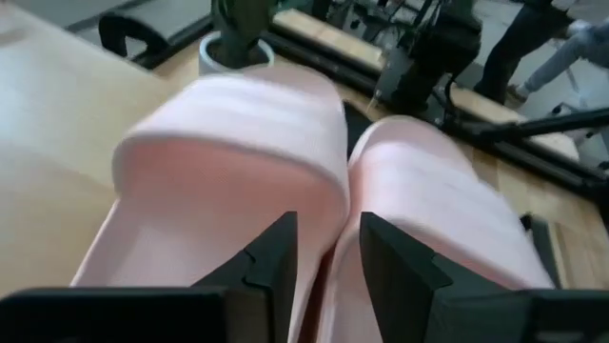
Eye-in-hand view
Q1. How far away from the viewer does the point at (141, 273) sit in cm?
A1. 13.5

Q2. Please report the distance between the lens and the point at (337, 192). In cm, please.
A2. 13.0

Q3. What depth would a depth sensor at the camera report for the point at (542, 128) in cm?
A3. 50.2

